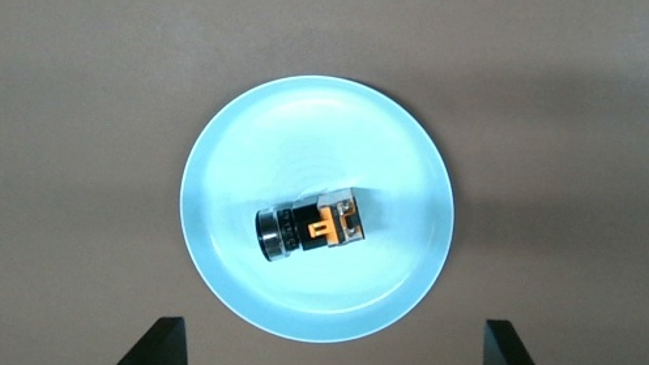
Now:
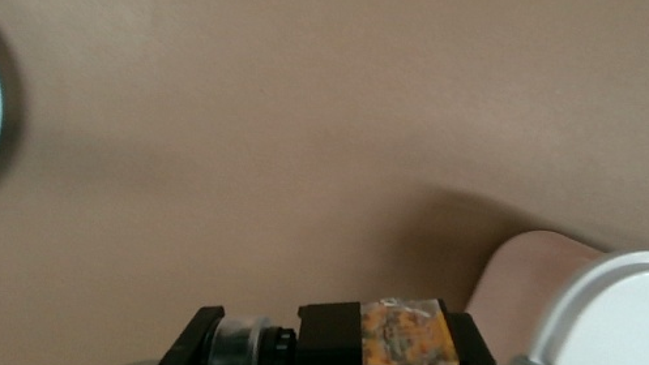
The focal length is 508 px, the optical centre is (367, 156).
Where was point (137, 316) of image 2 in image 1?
out of view
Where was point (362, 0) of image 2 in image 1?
out of view
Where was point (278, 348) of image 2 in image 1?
moved
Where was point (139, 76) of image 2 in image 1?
[570, 130]
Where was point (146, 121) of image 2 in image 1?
[585, 177]
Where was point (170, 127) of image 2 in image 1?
[611, 177]
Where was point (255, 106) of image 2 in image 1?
out of view
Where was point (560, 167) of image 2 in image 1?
out of view
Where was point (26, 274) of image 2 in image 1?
hidden
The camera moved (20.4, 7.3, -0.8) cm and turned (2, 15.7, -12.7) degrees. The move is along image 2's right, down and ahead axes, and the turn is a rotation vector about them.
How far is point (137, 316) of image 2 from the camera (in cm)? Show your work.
Match in image 1: out of view, so can't triangulate
Depth ≈ 39.0 cm
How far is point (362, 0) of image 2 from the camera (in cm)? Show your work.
Match in image 1: out of view, so can't triangulate
Depth ≈ 38.3 cm
